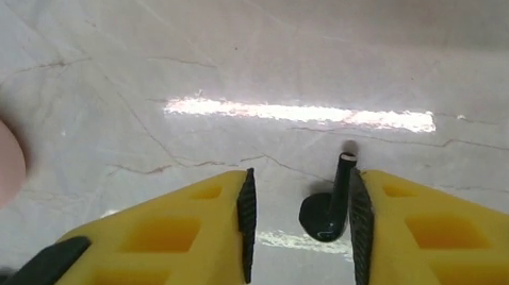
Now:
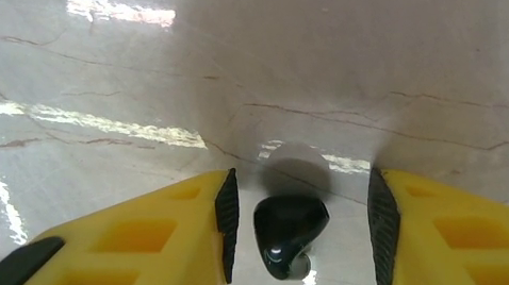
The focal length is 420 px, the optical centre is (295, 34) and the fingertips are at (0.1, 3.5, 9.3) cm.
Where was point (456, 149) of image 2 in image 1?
[421, 148]
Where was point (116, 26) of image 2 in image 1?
[213, 89]
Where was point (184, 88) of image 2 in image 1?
[253, 122]
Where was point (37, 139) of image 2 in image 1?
[170, 166]
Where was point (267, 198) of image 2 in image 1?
[308, 194]
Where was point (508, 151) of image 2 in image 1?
[455, 146]
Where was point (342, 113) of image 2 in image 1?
[345, 129]
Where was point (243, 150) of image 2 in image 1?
[290, 162]
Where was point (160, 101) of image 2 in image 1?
[239, 131]
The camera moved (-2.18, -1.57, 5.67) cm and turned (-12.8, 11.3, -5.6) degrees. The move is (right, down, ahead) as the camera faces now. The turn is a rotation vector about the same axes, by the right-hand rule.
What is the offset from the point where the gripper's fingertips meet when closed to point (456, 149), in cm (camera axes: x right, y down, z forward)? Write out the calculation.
In image 1: (421, 148)
Lens distortion: small
Without the rotation = (421, 148) rotated by (12.8, -11.3, 5.6) degrees = (325, 56)
Disparity in x = 325 - 456 = -131 px
Pixels from centre = 325 - 295 = 30 px
Depth = (focal length * move right - pixels from centre * move ahead) / disparity = (420 * (-2.18) - 30 * 5.67) / (-131) = (-915.6 - 170.1) / (-131) = -1085.7 / (-131) = 8.3 cm
Right of the camera = (x - centre x) * depth / focal length = (456 - 295) * 8.3 / 420 = 3.2 cm
Down from the camera = (y - centre y) * depth / focal length = (149 - 34) * 8.3 / 420 = 2.3 cm
Offset = (right, down, depth) - fingertips = (3.2, 2.3, 8.3) - (0.1, 3.5, 9.3) = (3.1, -1.2, -1.0) cm
Between the fingers? maybe
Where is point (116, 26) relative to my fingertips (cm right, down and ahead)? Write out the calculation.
In image 1: (213, 89)
Lens distortion: small
Without the rotation = (213, 89) rotated by (12.8, -11.3, 5.6) degrees = (122, -18)
Disparity in y = -18 - 26 = -44 px
Pixels from centre = -18 - 34 = -52 px
Depth = (focal length * move down - pixels from centre * move ahead) / disparity = (420 * (-1.57) - (-52) * 5.67) / (-44) = (-659.4 - (-294.84)) / (-44) = -364.56 / (-44) = 8.3 cm
Right of the camera = (x - centre x) * depth / focal length = (116 - 295) * 8.3 / 420 = -3.5 cm
Down from the camera = (y - centre y) * depth / focal length = (26 - 34) * 8.3 / 420 = -0.2 cm
Offset = (right, down, depth) - fingertips = (-3.5, -0.2, 8.3) - (0.1, 3.5, 9.3) = (-3.6, -3.7, -1.0) cm
Between the fingers? no
